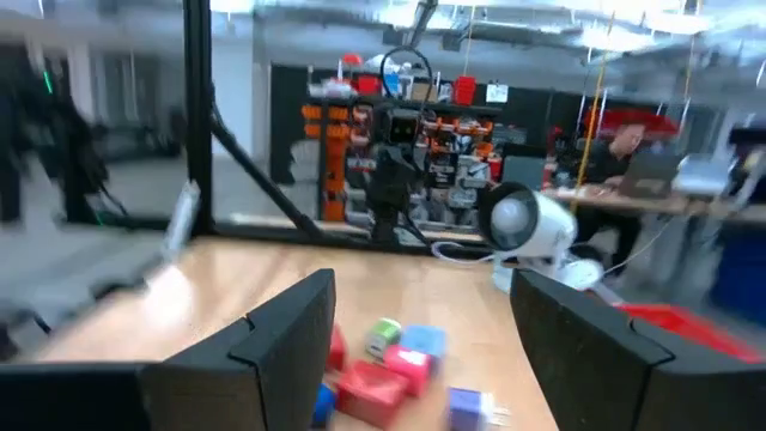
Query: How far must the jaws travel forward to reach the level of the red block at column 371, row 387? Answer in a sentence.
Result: In the pointing direction, the distance still to close between the jaws and the red block at column 371, row 387 is 17 centimeters.
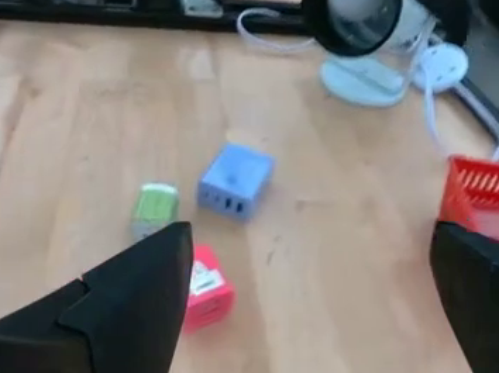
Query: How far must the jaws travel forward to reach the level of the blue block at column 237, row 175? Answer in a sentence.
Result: In the pointing direction, the distance still to close between the jaws and the blue block at column 237, row 175 is 23 centimeters.
